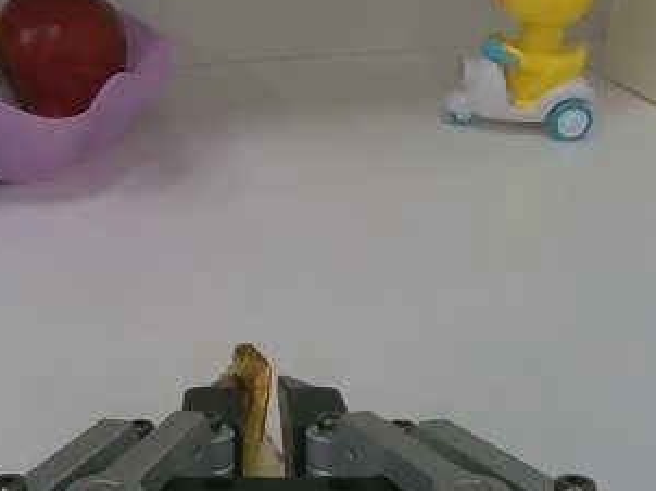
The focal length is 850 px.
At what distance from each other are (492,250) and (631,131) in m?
0.198

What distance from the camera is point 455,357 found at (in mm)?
341

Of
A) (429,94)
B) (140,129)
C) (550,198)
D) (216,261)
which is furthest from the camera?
(429,94)

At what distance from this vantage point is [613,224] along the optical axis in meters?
0.448

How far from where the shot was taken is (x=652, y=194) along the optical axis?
482 mm

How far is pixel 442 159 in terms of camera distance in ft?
1.643

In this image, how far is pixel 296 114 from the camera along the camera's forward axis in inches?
21.60

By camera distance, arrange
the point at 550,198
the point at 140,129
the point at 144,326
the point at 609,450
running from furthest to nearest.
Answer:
1. the point at 140,129
2. the point at 550,198
3. the point at 144,326
4. the point at 609,450

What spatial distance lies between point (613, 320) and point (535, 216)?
90 mm

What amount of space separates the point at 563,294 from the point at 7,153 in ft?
0.883

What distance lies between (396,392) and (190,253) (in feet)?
0.404

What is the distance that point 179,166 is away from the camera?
18.54 inches

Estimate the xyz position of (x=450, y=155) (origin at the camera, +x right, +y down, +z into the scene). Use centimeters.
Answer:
(7.0, -5.3, 50.8)

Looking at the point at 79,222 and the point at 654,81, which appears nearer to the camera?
the point at 79,222

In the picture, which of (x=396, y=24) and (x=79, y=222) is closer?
(x=79, y=222)

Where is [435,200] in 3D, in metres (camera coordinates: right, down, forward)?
(0.055, -0.024, 0.456)

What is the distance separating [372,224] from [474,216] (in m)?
0.054

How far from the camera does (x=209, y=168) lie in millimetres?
471

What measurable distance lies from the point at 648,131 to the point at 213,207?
0.295 meters

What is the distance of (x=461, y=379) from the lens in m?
0.331

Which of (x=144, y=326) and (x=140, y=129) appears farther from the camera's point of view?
(x=140, y=129)

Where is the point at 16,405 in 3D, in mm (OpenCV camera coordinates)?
(-111, 57, 294)

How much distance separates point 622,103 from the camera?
0.604m
